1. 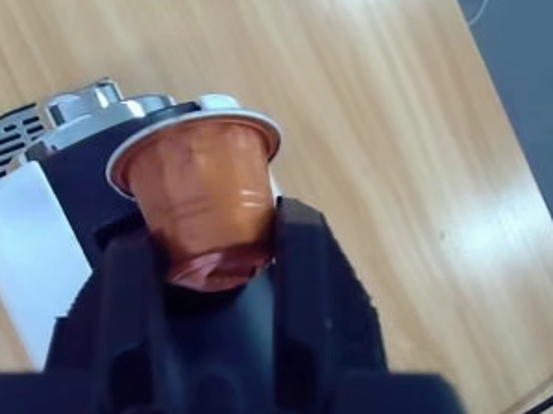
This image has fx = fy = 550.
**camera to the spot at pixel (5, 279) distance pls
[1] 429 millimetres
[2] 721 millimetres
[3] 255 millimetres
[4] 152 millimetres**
[4]

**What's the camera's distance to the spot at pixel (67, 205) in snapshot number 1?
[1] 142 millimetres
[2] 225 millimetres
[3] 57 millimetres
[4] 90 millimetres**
[1]

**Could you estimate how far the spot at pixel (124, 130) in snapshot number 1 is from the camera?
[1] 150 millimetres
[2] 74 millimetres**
[1]

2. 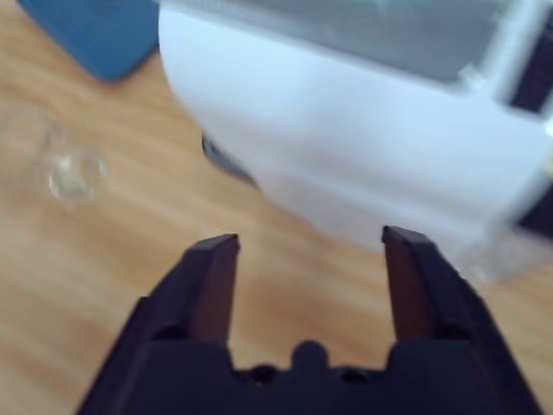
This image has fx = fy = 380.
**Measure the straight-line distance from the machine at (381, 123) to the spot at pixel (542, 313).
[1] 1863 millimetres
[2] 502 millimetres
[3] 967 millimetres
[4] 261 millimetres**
[4]

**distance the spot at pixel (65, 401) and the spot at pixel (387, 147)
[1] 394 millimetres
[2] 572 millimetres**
[1]

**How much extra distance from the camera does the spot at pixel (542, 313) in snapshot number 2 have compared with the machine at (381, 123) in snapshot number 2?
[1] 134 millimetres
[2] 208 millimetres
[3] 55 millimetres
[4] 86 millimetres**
[1]

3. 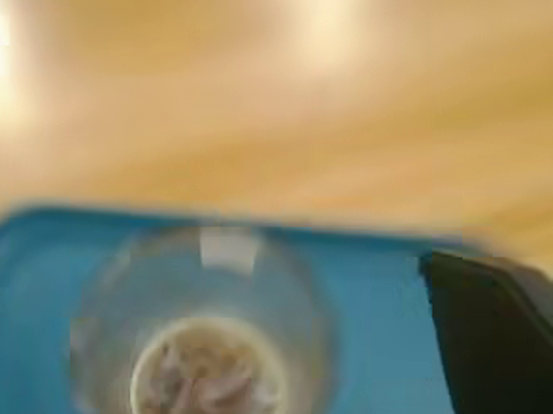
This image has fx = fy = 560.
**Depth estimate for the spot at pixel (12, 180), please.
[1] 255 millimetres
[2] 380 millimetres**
[1]

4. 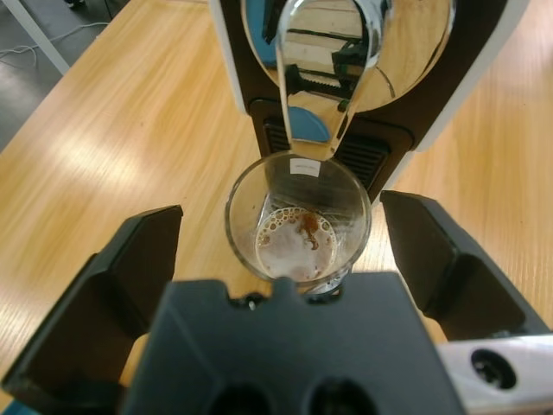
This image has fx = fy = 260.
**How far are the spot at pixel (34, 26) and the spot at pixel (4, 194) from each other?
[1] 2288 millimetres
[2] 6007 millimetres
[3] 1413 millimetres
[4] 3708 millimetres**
[3]

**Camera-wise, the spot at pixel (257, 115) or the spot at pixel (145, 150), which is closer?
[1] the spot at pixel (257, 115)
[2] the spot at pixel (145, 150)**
[1]

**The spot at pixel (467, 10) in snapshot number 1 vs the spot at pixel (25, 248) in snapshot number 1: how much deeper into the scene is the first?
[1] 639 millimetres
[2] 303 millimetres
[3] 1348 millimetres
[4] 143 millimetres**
[3]

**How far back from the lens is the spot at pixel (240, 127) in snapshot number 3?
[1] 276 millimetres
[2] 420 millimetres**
[1]

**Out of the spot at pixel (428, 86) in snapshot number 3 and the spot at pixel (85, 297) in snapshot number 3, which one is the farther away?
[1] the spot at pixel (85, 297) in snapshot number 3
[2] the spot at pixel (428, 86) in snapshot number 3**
[2]

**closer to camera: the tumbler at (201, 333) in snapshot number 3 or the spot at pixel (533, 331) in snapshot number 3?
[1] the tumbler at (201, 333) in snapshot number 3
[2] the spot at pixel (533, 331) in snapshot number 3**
[2]

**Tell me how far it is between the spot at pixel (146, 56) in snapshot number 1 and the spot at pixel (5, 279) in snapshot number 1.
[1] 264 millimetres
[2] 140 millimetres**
[1]

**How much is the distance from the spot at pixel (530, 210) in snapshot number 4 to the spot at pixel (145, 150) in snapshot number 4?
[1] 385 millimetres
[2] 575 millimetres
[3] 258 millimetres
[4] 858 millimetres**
[1]

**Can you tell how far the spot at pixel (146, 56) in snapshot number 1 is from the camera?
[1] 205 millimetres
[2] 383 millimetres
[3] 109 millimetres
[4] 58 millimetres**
[2]

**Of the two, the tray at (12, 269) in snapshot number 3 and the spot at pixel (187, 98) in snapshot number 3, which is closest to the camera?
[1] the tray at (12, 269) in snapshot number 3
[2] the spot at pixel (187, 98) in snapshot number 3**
[1]

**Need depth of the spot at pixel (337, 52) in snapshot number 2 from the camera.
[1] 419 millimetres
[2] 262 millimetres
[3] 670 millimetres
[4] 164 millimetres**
[4]

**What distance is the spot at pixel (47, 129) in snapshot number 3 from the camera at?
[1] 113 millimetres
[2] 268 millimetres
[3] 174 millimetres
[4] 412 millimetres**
[2]

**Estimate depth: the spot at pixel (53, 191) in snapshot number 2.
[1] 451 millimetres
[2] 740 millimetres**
[1]

